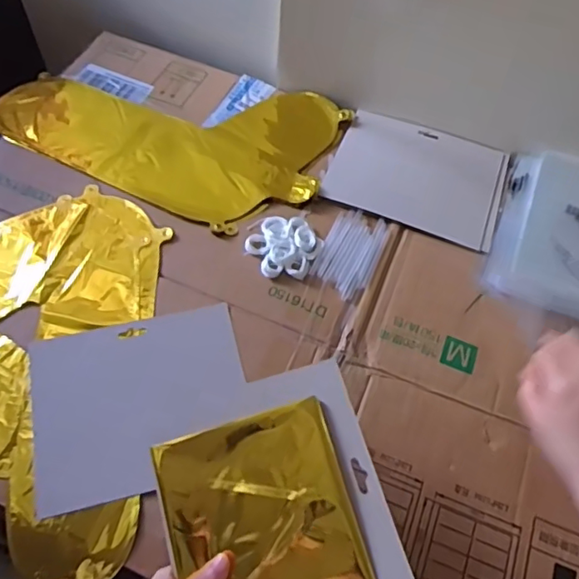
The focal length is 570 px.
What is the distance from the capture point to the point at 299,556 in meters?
0.414

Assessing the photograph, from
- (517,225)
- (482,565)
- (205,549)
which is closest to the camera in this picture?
(205,549)

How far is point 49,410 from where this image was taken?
535 millimetres

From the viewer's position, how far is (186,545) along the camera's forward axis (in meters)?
0.422

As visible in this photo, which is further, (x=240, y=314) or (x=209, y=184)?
(x=209, y=184)

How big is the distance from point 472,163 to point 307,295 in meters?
0.291

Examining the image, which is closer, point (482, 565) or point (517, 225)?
point (482, 565)

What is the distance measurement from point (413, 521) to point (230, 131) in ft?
1.606

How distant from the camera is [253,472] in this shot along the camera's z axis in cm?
43.8

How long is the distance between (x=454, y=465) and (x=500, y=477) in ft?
0.138

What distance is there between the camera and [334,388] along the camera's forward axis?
0.473m

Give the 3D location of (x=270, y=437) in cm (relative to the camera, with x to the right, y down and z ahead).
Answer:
(-1.5, 11.7, 44.8)

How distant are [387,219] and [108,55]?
437mm

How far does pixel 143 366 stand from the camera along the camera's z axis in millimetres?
557

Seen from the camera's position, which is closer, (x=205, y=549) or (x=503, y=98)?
(x=205, y=549)

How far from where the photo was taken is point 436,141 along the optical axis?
0.727 meters

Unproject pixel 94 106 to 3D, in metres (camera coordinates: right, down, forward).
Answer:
(-0.249, -0.233, 0.726)

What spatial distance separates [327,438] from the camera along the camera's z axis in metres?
0.451

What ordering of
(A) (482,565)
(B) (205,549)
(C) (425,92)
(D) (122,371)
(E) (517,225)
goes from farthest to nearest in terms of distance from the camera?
(C) (425,92)
(E) (517,225)
(D) (122,371)
(A) (482,565)
(B) (205,549)

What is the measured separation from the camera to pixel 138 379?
0.553 meters

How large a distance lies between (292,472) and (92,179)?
415 mm

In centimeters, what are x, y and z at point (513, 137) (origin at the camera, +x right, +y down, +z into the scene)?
(28.2, -19.1, 71.7)

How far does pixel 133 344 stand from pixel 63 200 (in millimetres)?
196
